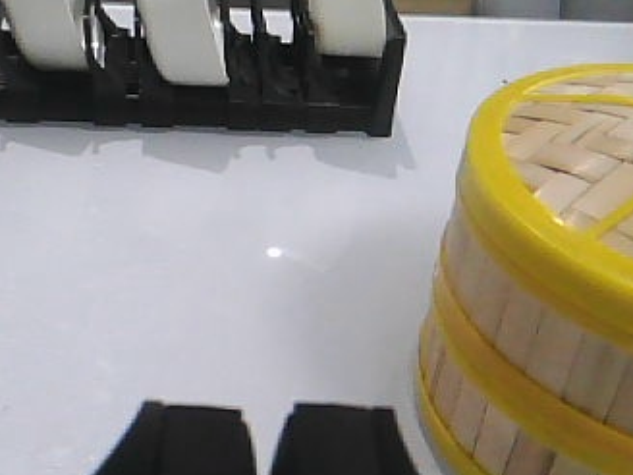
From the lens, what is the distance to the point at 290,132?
69.3 cm

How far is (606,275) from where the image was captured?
342mm

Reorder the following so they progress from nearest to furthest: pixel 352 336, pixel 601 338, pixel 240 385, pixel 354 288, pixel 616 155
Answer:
1. pixel 601 338
2. pixel 616 155
3. pixel 240 385
4. pixel 352 336
5. pixel 354 288

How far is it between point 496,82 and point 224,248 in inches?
13.29

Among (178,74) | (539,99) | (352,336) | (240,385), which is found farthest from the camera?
(178,74)

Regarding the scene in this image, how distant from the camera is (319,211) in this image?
0.613m

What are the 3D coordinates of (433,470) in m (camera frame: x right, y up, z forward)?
(0.054, -0.108, 0.443)

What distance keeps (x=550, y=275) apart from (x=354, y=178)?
306mm

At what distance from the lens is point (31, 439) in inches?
16.88

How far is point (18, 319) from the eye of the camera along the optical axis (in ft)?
1.627

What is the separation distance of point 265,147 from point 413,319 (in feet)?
0.656

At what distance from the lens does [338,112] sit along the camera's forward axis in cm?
68.8

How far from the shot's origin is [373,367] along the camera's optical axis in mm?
495

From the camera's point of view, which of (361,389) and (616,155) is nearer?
(616,155)

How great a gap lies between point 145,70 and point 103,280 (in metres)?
0.205

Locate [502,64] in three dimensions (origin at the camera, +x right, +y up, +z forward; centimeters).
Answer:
(16.0, 14.8, 83.1)

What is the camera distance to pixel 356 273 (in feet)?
1.846

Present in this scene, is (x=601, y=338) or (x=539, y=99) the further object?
(x=539, y=99)

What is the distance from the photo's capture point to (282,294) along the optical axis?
0.538 meters

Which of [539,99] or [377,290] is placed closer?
[539,99]

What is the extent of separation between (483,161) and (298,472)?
0.314 m

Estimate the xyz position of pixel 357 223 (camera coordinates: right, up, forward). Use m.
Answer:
(0.026, 0.009, 0.607)

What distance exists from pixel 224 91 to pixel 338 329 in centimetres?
24.1
